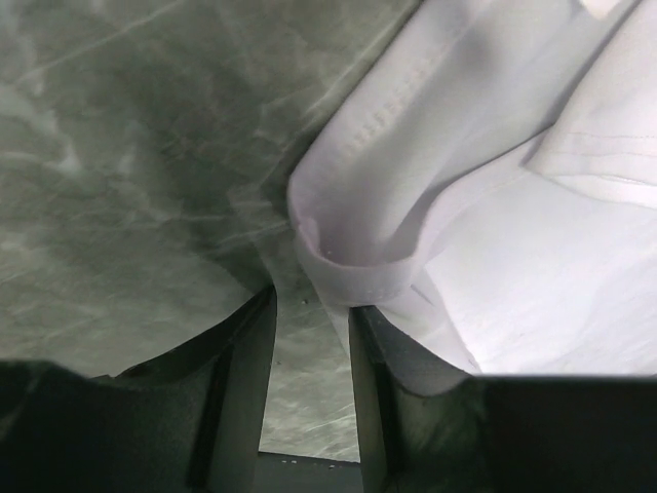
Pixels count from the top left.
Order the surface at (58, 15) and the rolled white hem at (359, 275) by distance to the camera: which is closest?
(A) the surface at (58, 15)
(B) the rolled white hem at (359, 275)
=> (A) the surface at (58, 15)
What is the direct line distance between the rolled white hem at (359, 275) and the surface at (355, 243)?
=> 1.1 centimeters.
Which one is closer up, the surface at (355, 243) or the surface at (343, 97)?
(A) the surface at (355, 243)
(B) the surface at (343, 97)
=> (B) the surface at (343, 97)
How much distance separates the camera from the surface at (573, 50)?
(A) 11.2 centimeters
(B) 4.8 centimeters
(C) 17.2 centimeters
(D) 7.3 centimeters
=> (A) 11.2 centimeters
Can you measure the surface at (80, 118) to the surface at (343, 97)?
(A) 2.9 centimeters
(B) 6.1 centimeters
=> (B) 6.1 centimeters
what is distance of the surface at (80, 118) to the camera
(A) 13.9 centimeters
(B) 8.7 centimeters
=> (B) 8.7 centimeters
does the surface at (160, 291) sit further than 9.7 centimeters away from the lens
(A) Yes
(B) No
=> (A) Yes
